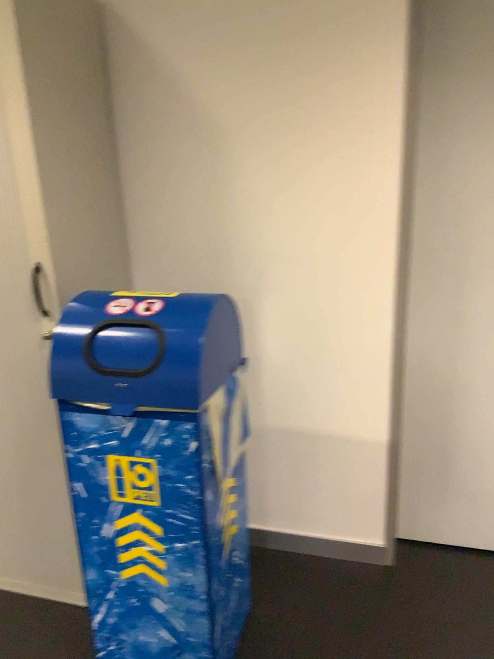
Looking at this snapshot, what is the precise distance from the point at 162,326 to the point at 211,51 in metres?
0.88

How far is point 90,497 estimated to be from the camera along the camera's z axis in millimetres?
1393

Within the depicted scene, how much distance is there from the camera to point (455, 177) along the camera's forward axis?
1.66 m

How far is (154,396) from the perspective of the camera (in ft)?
4.07

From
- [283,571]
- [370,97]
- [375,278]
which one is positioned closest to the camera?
[370,97]

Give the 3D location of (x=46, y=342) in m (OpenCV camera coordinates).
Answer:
(-0.58, 0.06, 1.59)

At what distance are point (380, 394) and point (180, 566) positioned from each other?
830mm

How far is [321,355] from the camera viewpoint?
181cm

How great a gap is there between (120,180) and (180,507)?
1070 mm

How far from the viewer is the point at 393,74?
151 centimetres

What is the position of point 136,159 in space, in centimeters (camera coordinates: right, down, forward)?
(-36, -53, 178)

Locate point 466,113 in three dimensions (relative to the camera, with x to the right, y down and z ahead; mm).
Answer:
(646, -614, 1606)

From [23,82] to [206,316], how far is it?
29.2 inches

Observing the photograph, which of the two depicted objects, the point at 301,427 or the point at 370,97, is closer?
the point at 370,97

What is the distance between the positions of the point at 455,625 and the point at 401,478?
0.49 m

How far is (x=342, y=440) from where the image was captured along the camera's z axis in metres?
1.88

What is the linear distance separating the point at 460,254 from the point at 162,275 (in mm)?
978

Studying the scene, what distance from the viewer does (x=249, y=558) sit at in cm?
199

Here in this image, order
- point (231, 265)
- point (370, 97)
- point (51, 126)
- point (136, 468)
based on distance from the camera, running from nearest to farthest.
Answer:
point (136, 468) → point (51, 126) → point (370, 97) → point (231, 265)

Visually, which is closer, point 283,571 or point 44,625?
point 44,625

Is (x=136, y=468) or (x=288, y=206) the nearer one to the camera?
(x=136, y=468)

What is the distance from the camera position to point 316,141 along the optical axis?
63.4 inches

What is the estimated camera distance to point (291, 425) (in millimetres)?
1914
